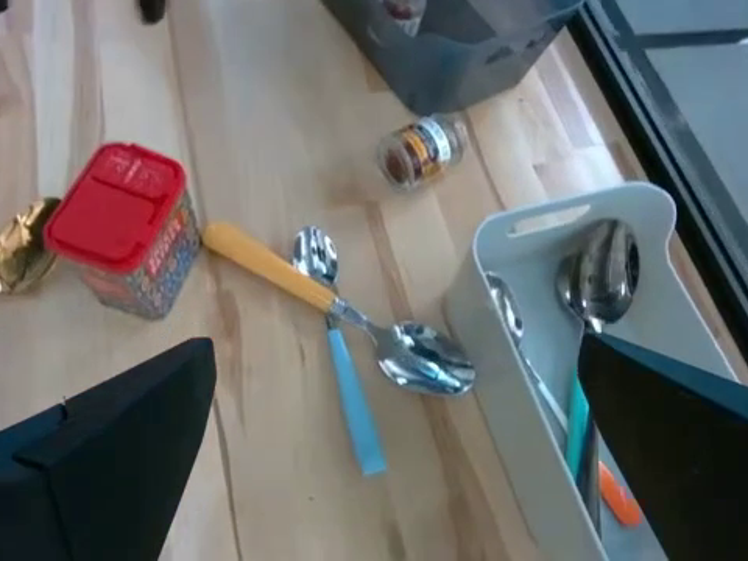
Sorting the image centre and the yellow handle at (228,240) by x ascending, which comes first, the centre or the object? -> the object
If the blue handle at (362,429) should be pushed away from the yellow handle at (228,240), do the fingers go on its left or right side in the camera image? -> left
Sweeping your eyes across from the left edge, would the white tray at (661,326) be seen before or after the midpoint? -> after
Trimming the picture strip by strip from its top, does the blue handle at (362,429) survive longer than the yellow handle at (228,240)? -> yes
